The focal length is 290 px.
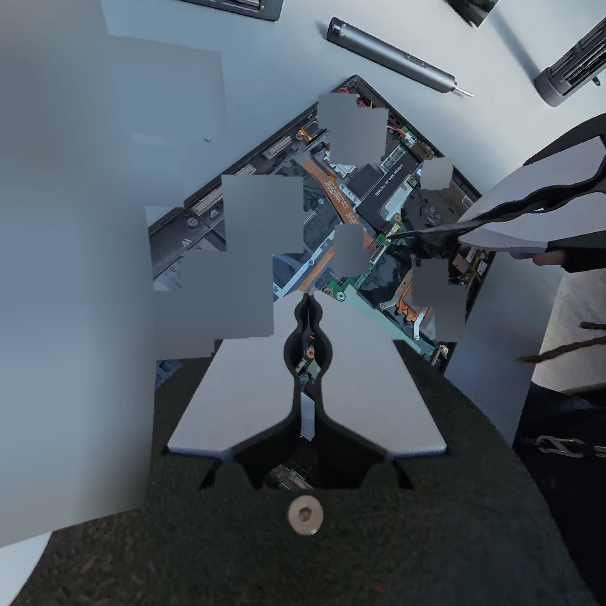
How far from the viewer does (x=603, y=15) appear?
2.303 feet

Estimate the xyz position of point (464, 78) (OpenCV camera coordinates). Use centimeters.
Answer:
(20.4, -28.1, 37.5)

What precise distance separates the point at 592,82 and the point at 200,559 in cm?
86.7

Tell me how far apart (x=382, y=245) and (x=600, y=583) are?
265 mm

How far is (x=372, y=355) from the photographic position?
87 millimetres

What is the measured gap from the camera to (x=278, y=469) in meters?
0.155

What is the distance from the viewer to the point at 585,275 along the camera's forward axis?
186.2 cm

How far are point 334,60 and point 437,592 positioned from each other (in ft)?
1.226

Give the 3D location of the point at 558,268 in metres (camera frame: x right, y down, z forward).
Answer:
(0.298, -0.038, 0.332)

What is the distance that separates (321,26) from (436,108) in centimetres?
14.6

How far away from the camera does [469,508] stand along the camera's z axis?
51mm

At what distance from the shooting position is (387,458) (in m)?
0.060

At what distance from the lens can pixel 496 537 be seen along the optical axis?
0.144 feet

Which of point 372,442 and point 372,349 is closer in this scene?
point 372,442

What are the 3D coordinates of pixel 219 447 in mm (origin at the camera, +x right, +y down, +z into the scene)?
(-18, 32, 62)

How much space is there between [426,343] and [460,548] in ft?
0.617

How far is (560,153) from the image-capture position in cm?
19.5

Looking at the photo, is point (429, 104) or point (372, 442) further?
point (429, 104)

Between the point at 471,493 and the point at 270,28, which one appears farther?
the point at 270,28

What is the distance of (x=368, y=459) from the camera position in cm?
6.3

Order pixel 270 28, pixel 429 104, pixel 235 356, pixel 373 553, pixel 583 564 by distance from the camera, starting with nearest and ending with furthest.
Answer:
pixel 373 553 → pixel 235 356 → pixel 583 564 → pixel 270 28 → pixel 429 104

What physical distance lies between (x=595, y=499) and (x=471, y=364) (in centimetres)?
12.2

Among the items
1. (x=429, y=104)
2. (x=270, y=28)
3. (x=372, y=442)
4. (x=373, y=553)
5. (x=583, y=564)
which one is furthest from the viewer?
(x=429, y=104)
